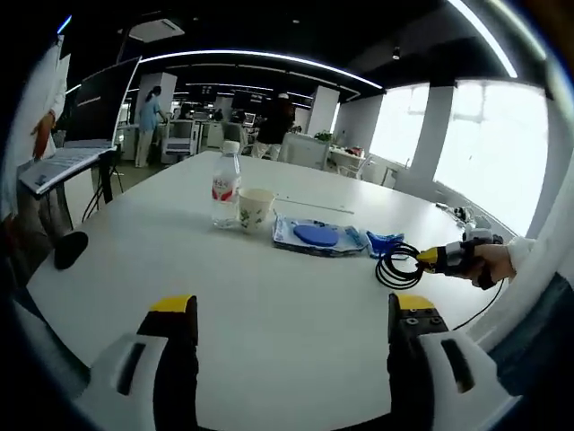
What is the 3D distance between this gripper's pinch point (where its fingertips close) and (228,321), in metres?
0.139

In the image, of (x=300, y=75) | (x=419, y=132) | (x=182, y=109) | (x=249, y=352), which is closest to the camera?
(x=249, y=352)

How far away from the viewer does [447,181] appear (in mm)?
1984

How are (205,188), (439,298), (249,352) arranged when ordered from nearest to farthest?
1. (249,352)
2. (439,298)
3. (205,188)

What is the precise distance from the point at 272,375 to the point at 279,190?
22.87 inches

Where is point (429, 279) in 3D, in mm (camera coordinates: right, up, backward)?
(337, -164, -356)

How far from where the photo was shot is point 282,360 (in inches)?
6.66

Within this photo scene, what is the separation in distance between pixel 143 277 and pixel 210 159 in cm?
79.9

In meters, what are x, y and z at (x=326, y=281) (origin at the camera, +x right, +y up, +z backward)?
(0.059, -0.118, -0.310)

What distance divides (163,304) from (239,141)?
9.504 ft

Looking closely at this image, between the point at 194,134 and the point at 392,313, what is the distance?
10.745 ft

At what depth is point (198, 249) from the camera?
0.306 metres

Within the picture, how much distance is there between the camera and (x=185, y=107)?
234.3cm

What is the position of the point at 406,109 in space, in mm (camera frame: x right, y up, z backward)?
(2321, 2100, -2910)

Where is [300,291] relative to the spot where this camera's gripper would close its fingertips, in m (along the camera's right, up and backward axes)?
(0.014, -0.071, -0.154)

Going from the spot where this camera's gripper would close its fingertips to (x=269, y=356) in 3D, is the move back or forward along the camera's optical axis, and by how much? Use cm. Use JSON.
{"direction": "forward", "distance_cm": 4.7}

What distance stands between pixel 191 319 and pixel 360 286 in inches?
11.87

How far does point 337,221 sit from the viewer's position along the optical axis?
1.775 ft

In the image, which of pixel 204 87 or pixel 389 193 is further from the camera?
pixel 204 87

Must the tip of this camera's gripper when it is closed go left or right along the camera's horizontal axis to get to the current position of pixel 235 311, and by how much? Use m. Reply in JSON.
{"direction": "left", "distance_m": 0.073}

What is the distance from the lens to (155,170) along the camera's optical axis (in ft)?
8.576

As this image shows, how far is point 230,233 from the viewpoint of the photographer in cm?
37.3

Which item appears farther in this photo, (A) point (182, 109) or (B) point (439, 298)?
(A) point (182, 109)

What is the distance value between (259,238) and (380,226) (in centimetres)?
41.2

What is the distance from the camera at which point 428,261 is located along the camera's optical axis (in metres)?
0.295

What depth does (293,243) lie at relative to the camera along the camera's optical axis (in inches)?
14.69
